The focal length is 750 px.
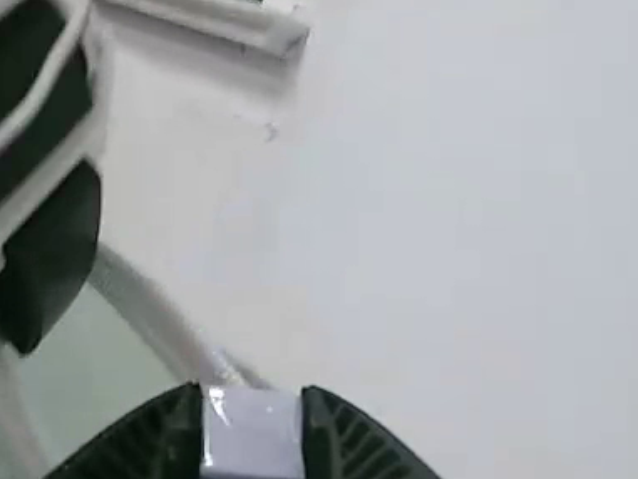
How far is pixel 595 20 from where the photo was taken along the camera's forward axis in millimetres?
433

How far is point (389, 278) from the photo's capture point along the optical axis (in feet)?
1.63

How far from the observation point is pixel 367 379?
0.50m

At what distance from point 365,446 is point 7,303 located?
72 millimetres

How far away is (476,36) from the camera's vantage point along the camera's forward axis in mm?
476

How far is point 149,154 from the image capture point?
0.66m

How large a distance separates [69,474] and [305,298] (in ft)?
1.45

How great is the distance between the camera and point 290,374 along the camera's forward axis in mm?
544

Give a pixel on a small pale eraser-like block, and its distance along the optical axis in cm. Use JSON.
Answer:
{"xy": [248, 458], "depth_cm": 11.7}

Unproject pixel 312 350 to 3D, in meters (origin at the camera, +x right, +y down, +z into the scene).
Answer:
(-0.005, 0.079, 0.531)

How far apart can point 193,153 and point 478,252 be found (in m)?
0.27

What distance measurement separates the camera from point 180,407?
11.6 centimetres

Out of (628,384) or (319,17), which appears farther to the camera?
(319,17)

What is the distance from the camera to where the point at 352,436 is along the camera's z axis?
11.0cm

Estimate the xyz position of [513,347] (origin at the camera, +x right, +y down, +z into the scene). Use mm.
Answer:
(112, 63, 440)

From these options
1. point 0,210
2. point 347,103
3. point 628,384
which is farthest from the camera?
point 347,103

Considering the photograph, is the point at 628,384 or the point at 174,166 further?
the point at 174,166

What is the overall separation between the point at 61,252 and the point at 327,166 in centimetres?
40.5
